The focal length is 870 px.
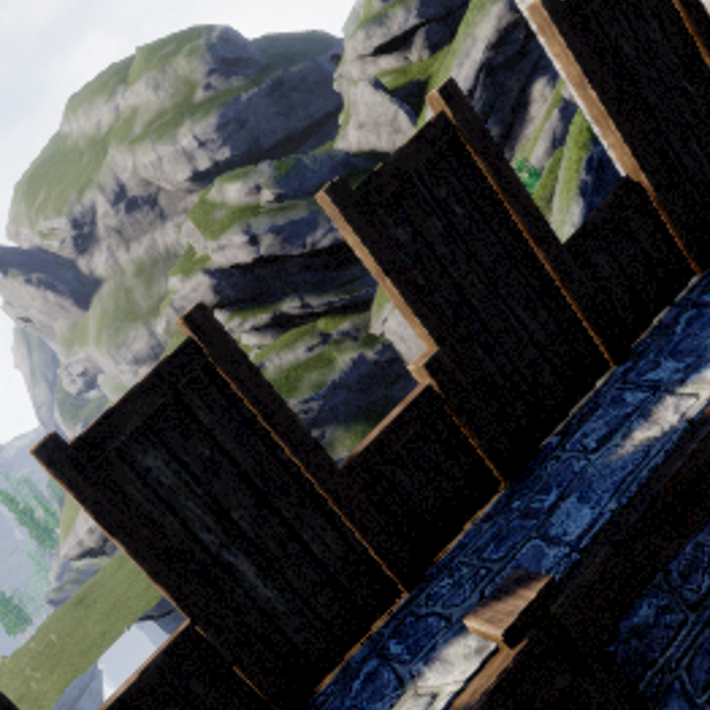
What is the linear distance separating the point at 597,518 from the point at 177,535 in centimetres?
216

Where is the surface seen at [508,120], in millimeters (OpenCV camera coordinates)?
(8050, -12295, 50694)

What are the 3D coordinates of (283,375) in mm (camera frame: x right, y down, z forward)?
(-4541, 1522, 53012)

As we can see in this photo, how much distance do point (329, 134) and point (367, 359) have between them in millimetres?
32985

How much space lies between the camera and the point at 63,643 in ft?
173

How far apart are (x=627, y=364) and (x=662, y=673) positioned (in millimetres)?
1979

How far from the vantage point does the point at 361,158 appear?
55947 millimetres

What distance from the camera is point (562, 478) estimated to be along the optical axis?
5.01 m

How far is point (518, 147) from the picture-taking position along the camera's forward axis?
168ft

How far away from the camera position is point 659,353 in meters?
5.56

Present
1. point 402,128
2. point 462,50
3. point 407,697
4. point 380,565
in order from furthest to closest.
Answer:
point 402,128 → point 462,50 → point 380,565 → point 407,697

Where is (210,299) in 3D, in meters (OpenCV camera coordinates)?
(-9.39, -3.21, 55.50)

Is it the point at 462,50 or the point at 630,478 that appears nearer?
the point at 630,478

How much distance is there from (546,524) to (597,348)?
4.90ft

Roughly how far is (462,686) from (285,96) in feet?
250

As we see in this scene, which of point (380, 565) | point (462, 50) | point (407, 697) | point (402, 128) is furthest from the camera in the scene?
point (402, 128)

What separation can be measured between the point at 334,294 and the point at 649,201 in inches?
1916

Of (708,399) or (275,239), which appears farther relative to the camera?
(275,239)

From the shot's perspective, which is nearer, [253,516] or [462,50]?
[253,516]

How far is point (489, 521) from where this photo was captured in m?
5.10

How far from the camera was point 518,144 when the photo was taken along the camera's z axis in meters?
51.2

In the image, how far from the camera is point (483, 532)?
5.03m

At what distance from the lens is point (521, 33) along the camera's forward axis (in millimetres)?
48030
